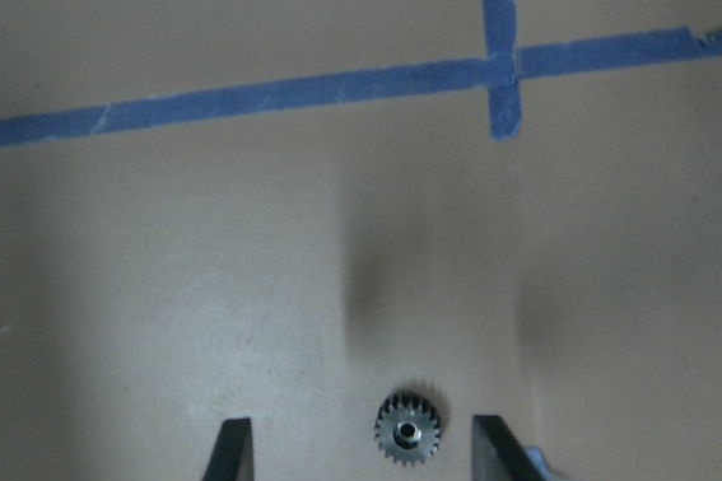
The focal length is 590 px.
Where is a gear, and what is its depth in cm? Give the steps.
Pixel: (409, 424)
Edge pixels: (400, 461), (417, 395)
Span in the image = √((417 − 400)² + (461 − 395)²) = 68 px
Actual span ≈ 2.4 cm
Distance from the camera = focal length × actual span ÷ span in the image = 590 × 2.4 ÷ 68 = 20.8 cm
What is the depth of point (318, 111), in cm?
19.9
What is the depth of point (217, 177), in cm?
20.8
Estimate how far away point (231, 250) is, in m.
0.210
